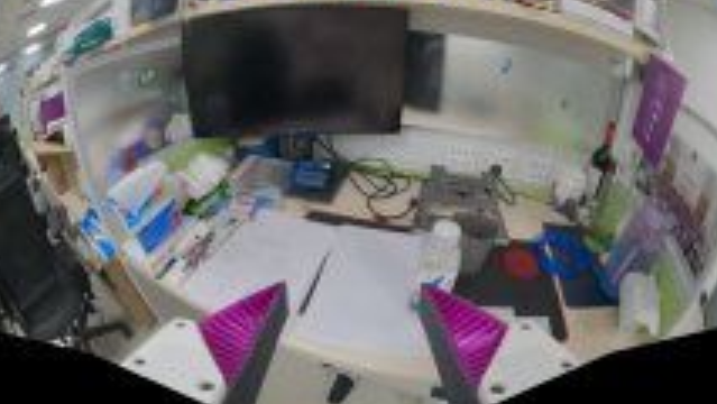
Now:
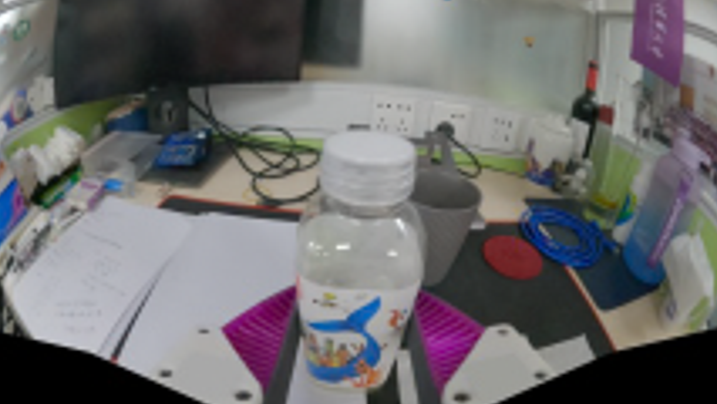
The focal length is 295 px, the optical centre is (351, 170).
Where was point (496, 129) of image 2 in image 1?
[533, 169]
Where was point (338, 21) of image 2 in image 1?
[425, 86]
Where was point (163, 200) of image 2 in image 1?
[306, 213]
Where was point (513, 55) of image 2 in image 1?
[551, 113]
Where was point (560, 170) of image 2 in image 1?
[574, 204]
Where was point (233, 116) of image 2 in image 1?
[347, 148]
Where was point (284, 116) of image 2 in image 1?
[385, 151]
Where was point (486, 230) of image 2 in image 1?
[508, 245]
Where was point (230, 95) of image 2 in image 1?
[344, 133]
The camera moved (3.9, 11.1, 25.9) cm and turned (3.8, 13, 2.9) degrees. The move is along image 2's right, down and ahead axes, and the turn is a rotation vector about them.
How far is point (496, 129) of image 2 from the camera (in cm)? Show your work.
In image 1: (533, 169)
Lens distortion: too large to triangulate
Estimated depth ≈ 54.9 cm
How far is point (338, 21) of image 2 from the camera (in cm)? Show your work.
In image 1: (425, 86)
Lens distortion: too large to triangulate
Estimated depth ≈ 52.4 cm
